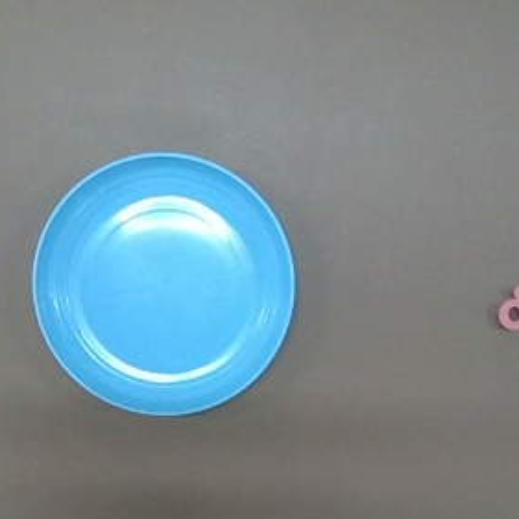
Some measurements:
Q1. What would you say the width of the blue plate is?
A1. 7.7 inches

